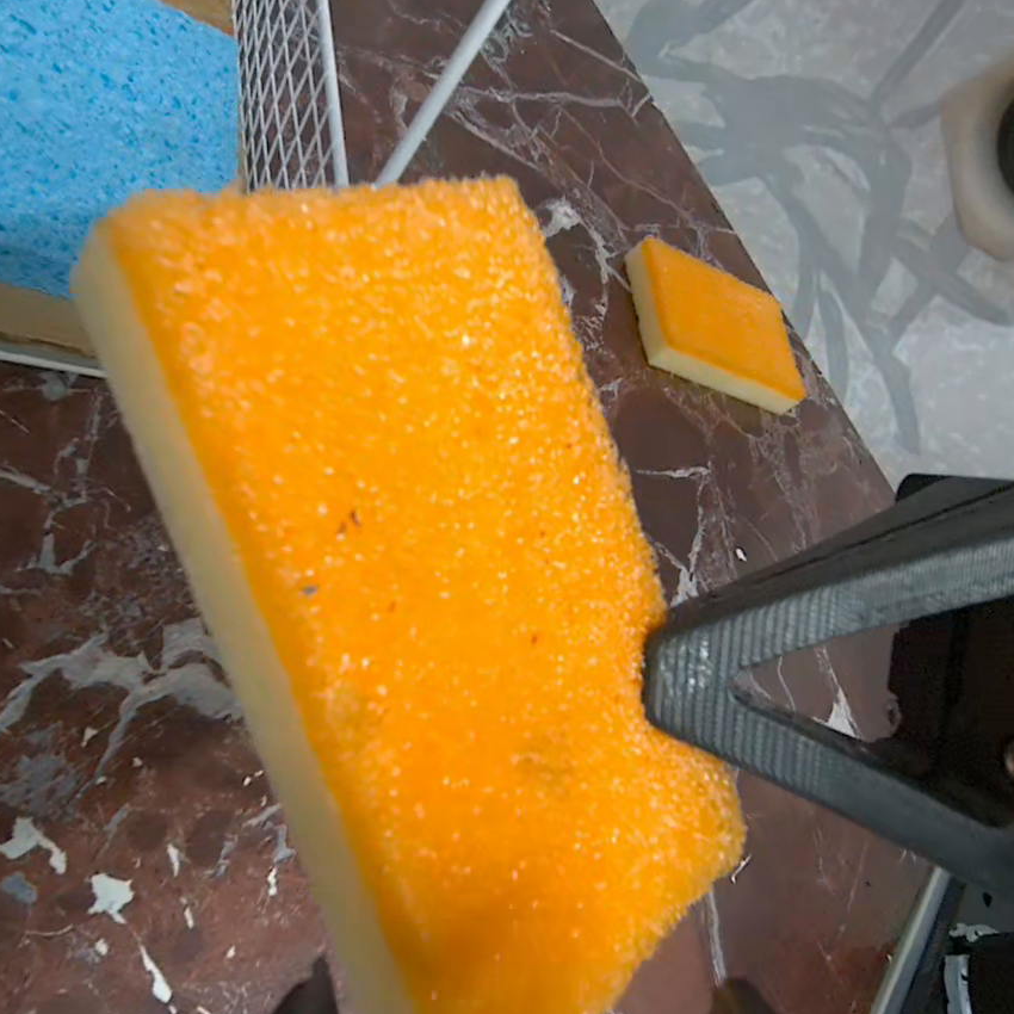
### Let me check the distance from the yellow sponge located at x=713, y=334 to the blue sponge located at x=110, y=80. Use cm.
Approximately 30.8 centimeters

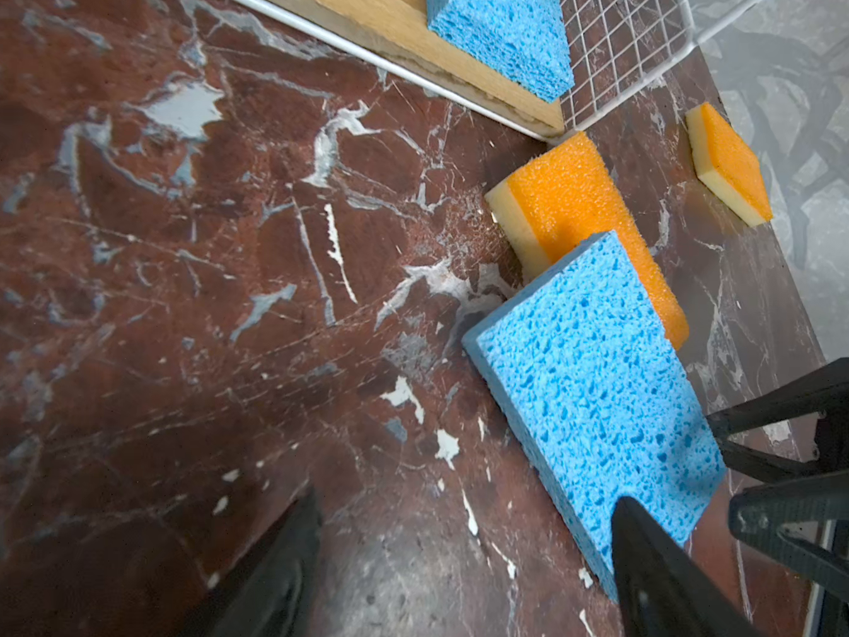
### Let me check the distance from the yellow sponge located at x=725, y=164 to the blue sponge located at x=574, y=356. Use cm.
Approximately 30.9 centimeters

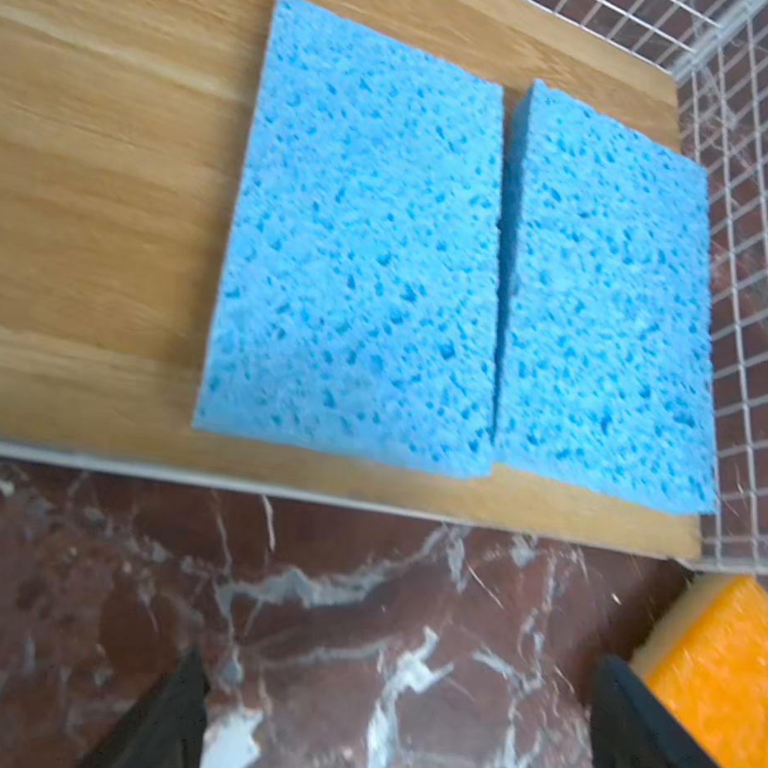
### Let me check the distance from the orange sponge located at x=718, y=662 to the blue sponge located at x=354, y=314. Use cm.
Approximately 14.7 centimeters

